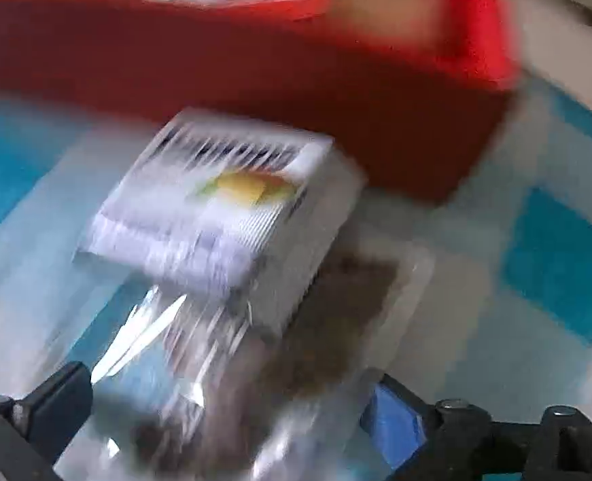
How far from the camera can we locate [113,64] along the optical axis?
158 mm

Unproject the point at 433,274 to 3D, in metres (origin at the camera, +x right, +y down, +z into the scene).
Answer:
(0.049, 0.012, 0.178)

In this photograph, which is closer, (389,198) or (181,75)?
(181,75)

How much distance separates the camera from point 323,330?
160 mm

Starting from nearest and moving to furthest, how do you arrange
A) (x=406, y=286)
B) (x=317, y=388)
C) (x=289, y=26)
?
(x=289, y=26) → (x=317, y=388) → (x=406, y=286)

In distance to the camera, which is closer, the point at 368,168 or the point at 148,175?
the point at 148,175

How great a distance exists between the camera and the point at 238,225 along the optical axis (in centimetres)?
13.7

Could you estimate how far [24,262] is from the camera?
16.0 centimetres

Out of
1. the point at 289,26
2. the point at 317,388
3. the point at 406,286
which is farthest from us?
the point at 406,286

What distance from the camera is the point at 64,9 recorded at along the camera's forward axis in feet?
0.449

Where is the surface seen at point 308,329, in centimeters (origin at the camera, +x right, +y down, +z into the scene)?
(0.4, 2.8, 15.9)

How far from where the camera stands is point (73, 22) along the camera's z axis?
0.466ft

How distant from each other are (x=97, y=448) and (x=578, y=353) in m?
0.176

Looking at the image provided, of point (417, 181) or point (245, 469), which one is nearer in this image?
point (245, 469)

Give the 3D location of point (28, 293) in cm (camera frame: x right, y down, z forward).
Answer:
(-9.1, 1.8, 15.6)

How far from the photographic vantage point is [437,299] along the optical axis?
174mm

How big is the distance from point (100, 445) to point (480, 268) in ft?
0.478

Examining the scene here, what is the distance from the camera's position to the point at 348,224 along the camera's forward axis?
18.2 centimetres

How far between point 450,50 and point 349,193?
0.259 ft

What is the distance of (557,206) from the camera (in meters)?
0.200

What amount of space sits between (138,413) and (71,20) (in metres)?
0.127

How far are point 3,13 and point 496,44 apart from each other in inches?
6.53

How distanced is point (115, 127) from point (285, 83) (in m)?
0.078
